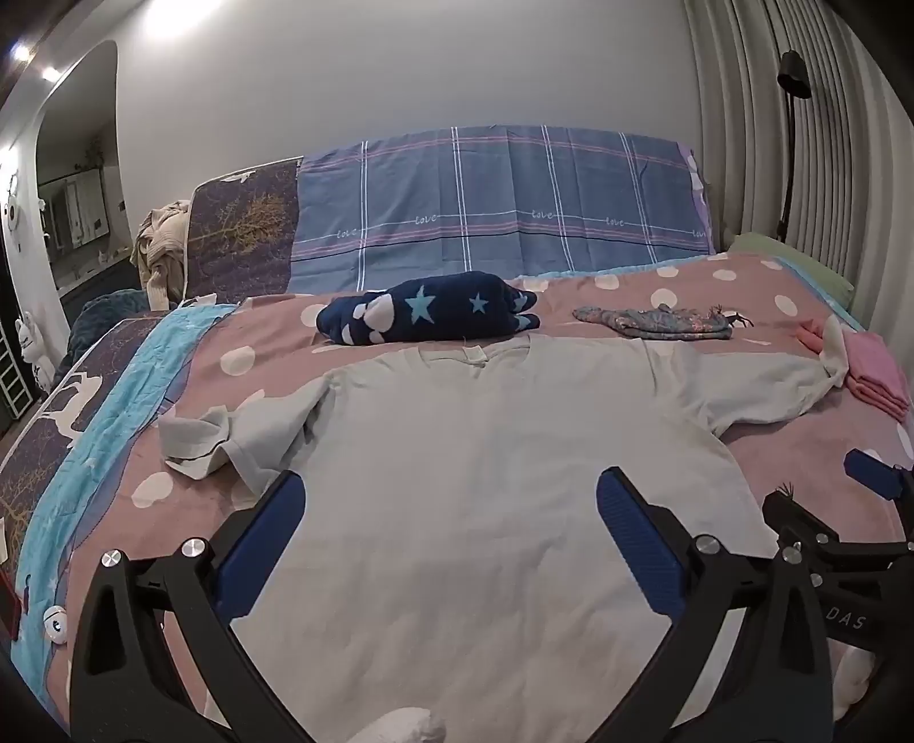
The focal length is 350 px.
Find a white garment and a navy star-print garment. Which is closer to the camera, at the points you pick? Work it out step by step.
White garment: at (452, 574), depth: about 21.2 cm
Navy star-print garment: at (468, 305), depth: about 47.0 cm
Depths: 21.2 < 47.0
Answer: white garment
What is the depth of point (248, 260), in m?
0.984
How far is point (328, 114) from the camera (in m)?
0.955
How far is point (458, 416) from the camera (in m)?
0.355
